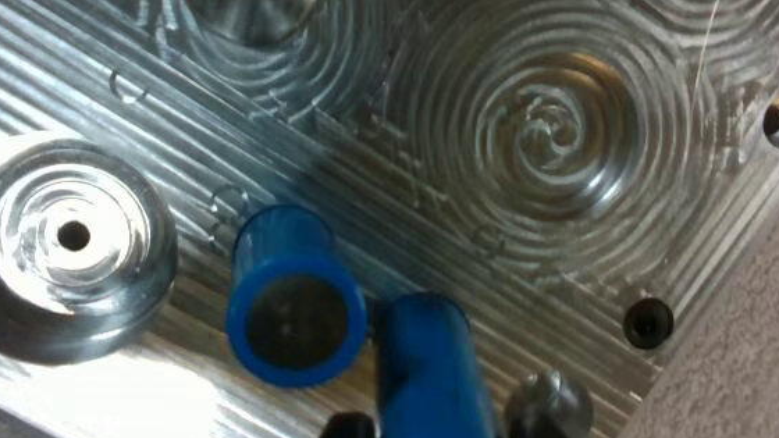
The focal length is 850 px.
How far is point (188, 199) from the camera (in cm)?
14.6
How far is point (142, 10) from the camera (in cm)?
13.9
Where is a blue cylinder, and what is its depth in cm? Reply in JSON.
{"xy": [295, 317], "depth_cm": 11.0}
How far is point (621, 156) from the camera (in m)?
0.159
